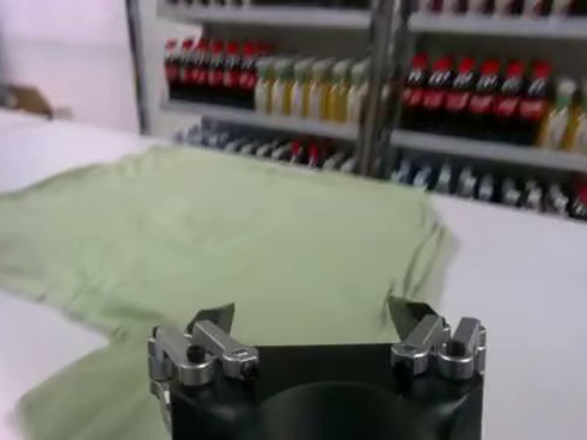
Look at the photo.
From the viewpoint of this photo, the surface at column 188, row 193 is 48.7 cm away.
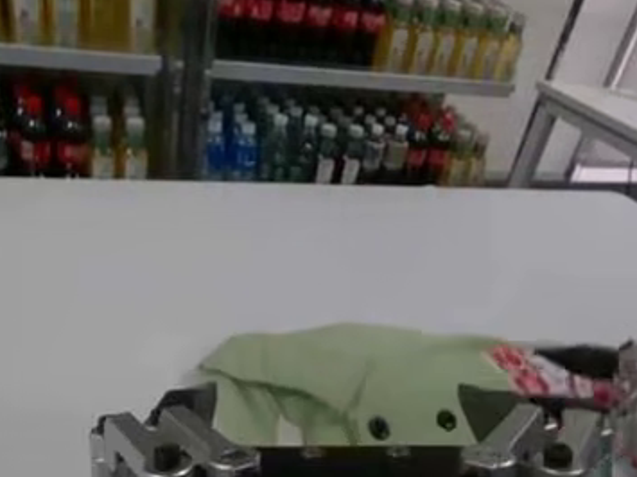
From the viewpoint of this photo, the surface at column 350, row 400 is 38.6 cm away.
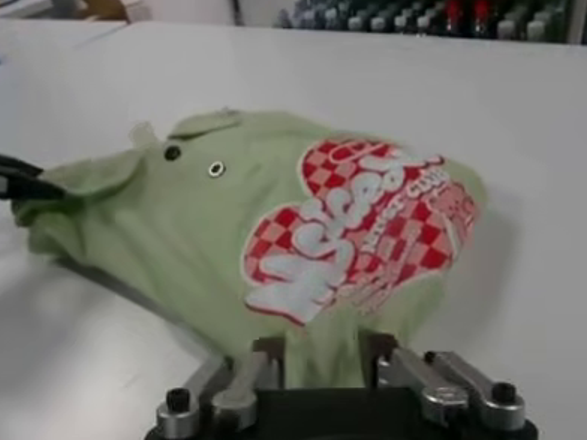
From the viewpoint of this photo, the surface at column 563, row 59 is 50.2 cm away.
